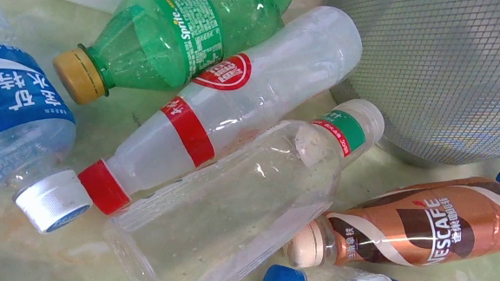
Which side of the green bottle @ column 173, row 28 would you tap to send it away from the middle of the picture, left or right?
=> Right
From the camera's view, the space between the green bottle @ column 173, row 28 and the yellow cap @ column 80, row 77 lies on which side of the yellow cap @ column 80, row 77, right or left?
=> Right
As the camera sees it, are both 'the gripper isn't right of the yellow cap @ column 80, row 77' and 'the yellow cap @ column 80, row 77 isn't left of the gripper' true?
=> No
